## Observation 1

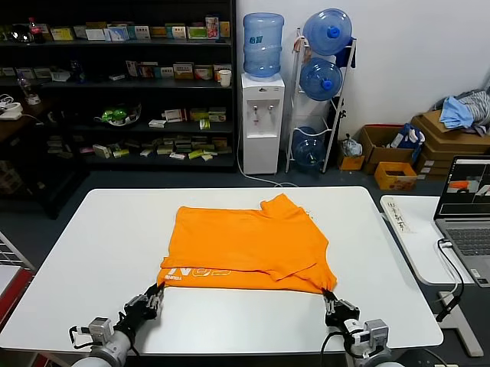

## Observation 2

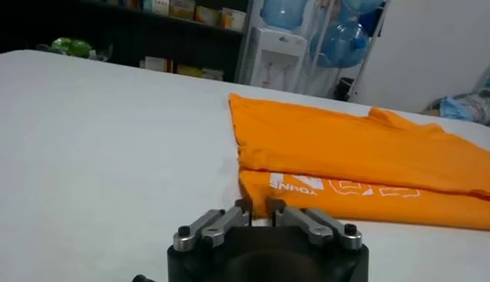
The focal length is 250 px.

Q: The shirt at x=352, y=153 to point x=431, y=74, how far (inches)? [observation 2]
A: 89.4 inches.
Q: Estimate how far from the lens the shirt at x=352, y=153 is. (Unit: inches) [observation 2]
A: 14.7 inches.
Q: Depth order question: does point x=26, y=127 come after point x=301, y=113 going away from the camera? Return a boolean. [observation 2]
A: False
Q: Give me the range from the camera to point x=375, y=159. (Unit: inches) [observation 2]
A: 14.5 inches.
